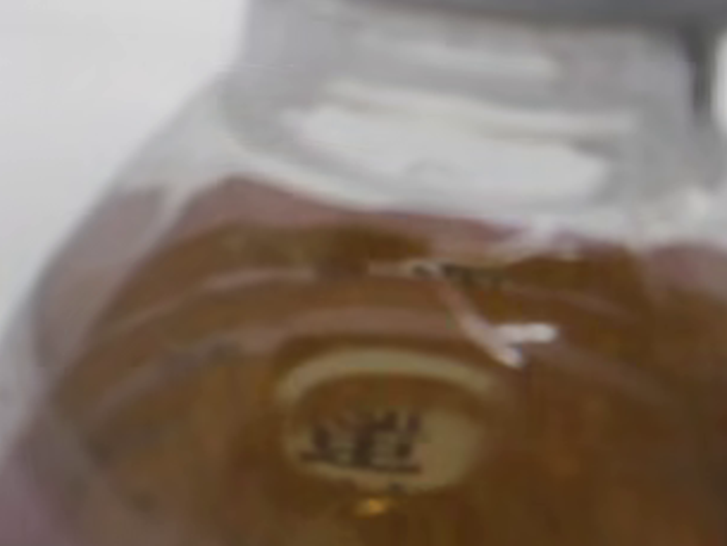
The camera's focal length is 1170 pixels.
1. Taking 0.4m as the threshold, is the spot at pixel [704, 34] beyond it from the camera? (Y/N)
Y
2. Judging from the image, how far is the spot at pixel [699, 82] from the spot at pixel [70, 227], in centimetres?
30.2cm
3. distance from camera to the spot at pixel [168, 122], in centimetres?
47.9cm
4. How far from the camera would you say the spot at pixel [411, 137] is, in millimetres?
476mm
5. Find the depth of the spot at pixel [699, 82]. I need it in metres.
0.544m
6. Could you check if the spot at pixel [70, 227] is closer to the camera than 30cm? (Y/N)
N
